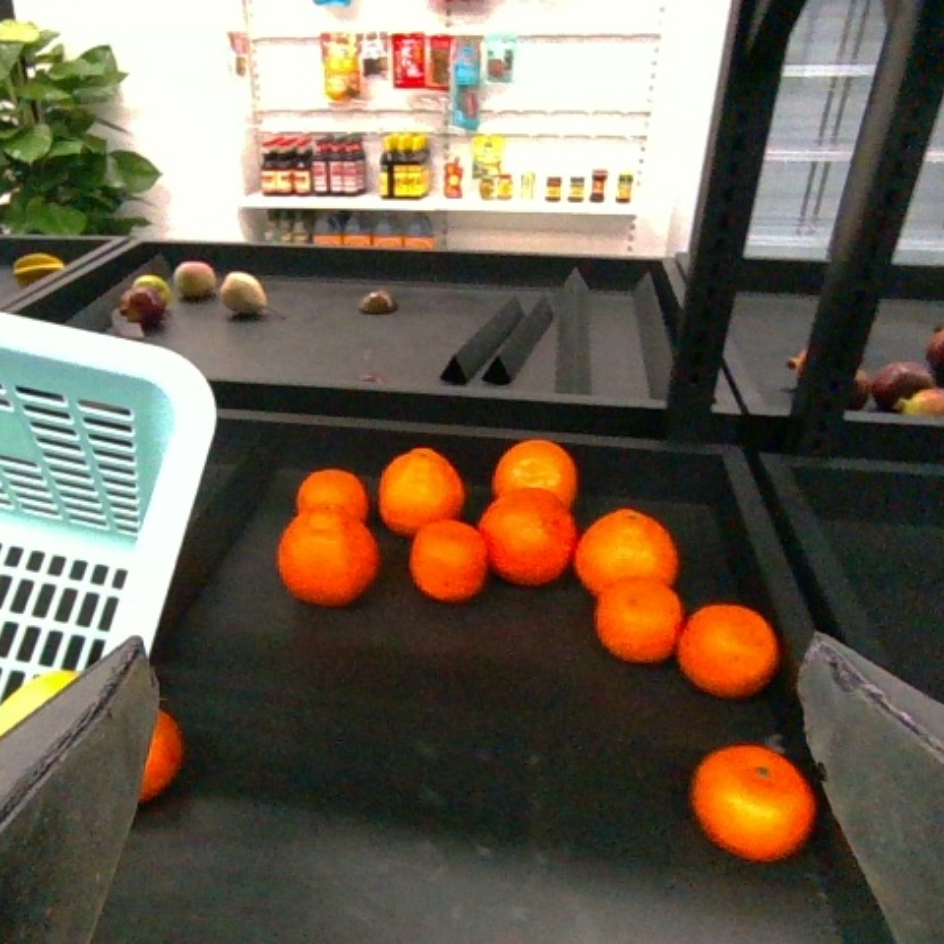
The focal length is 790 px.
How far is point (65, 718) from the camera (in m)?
0.081
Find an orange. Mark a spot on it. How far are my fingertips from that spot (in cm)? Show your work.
Where the fingertips would meet: pixel (458, 657), depth ≈ 10.0 cm
Orange: pixel (730, 648), depth ≈ 63.9 cm
Ahead = object depth - fingertip depth = 63.9 - 10.0 = 53.9 cm
Right of the fingertips ≈ 26.6 cm
Down from the fingertips ≈ 11.4 cm
Total distance = √(ahead² + right² + down²) = √(53.9² + 26.6² + 11.4²) = 61.2 cm
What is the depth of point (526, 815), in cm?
58.1
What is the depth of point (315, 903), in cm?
52.0
